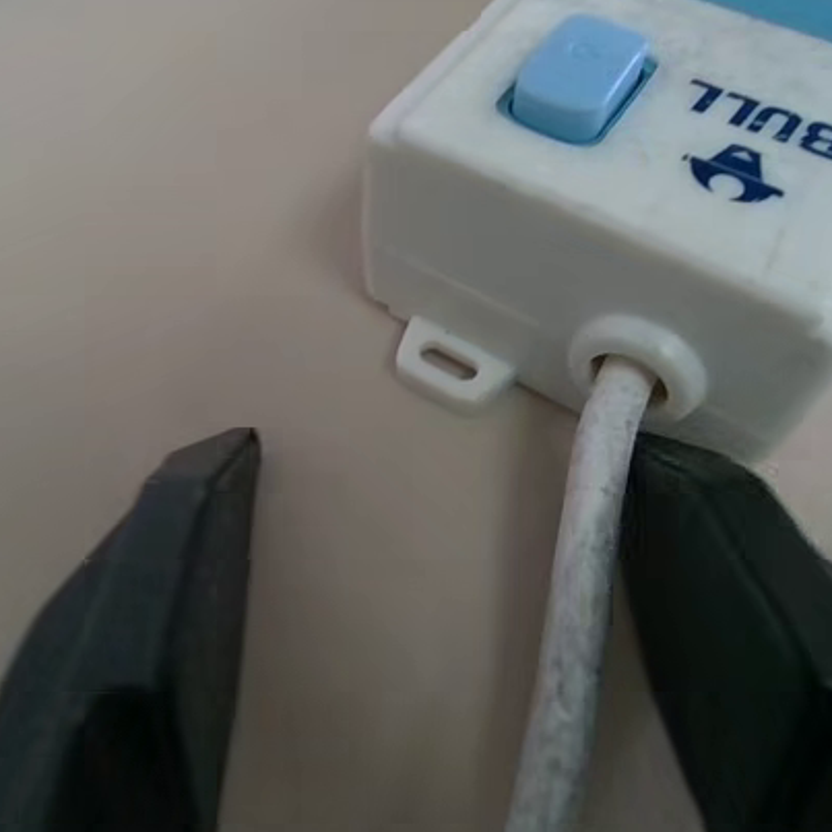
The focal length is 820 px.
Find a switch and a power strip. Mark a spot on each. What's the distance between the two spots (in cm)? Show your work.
Switch: pixel (585, 73), depth: about 9.3 cm
Power strip: pixel (667, 162), depth: about 9.1 cm
Gap in the image plane: about 1.4 cm
Depth gap = 9.3 - 9.1 = 0.2 cm
Straight-line distance = sqrt(gap in the image plane^2 + depth gap^2) = sqrt(1.4^2 + 0.2^2) = 1.4 cm
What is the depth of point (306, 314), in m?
0.119
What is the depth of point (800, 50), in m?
0.101
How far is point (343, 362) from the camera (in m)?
0.115
